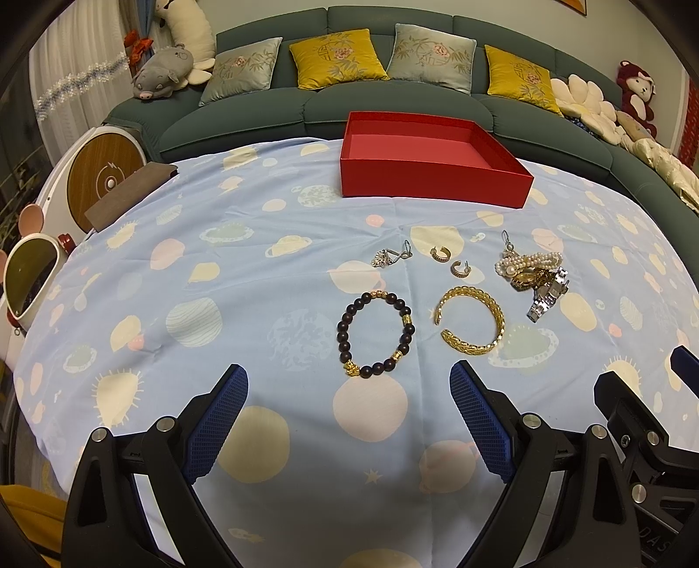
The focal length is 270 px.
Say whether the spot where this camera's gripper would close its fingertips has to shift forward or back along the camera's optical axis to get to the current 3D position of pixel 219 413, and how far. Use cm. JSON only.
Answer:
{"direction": "back", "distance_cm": 4.5}

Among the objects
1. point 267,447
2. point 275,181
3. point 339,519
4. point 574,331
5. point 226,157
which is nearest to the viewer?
point 339,519

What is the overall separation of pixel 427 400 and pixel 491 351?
0.208 ft

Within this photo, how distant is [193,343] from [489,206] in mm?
350

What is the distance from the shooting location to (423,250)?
0.25 m

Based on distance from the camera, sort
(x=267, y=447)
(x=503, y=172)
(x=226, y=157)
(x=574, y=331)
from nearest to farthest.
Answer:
1. (x=267, y=447)
2. (x=574, y=331)
3. (x=503, y=172)
4. (x=226, y=157)

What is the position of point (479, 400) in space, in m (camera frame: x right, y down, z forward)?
(0.047, 0.039, 0.085)

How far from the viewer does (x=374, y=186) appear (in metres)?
0.29

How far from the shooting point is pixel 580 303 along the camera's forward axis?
0.20 m

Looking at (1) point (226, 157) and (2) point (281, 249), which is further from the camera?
(1) point (226, 157)

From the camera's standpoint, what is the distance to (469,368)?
0.339 ft

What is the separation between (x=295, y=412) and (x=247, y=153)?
428 millimetres

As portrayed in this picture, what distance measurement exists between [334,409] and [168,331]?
0.467ft

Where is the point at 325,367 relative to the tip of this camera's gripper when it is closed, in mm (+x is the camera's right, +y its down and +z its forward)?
(-17, 15, 48)

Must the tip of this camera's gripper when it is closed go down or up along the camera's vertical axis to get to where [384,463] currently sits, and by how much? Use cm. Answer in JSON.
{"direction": "down", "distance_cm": 6.5}

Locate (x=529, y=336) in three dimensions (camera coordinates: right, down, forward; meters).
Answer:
(0.143, 0.034, 0.182)

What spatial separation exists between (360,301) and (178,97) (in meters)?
1.50

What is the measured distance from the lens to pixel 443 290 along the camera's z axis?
216mm

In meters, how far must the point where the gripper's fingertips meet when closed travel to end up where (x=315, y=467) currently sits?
0.07

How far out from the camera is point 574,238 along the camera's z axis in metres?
0.26

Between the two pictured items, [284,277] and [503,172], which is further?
[503,172]

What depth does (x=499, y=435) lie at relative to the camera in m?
0.07

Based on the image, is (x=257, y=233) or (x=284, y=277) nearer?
(x=284, y=277)

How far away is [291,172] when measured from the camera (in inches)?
13.84

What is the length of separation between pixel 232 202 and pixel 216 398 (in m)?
0.30

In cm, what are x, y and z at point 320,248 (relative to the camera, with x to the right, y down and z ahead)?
(-2.9, -4.3, 25.3)

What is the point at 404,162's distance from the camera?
0.27 meters
